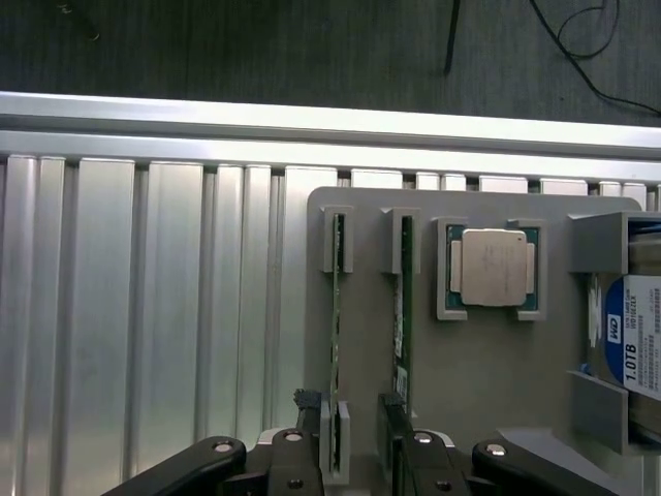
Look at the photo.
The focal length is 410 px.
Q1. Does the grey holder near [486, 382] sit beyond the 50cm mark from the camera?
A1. no

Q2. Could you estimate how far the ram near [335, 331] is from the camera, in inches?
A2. Estimated at 8.4in.

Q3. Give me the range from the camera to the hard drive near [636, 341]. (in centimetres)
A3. About 20.5cm from the camera.

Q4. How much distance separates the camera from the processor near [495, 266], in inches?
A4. Roughly 9.0in.

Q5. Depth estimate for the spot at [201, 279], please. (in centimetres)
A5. I'd estimate 23.9cm.

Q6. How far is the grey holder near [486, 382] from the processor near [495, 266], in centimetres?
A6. ~7.0cm

